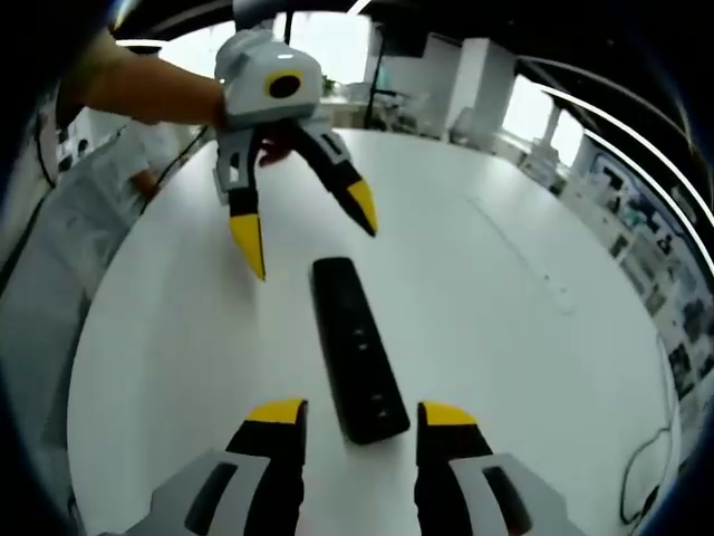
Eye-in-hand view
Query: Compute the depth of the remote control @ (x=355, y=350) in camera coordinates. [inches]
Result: 6.0 in
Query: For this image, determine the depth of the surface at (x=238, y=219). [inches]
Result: 5.8 in
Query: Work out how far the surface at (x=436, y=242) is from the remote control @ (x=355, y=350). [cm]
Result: 17.5 cm
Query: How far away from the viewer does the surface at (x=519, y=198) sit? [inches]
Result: 18.4 in
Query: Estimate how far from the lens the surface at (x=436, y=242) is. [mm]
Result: 266 mm
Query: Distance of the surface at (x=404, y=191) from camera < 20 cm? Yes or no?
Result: No
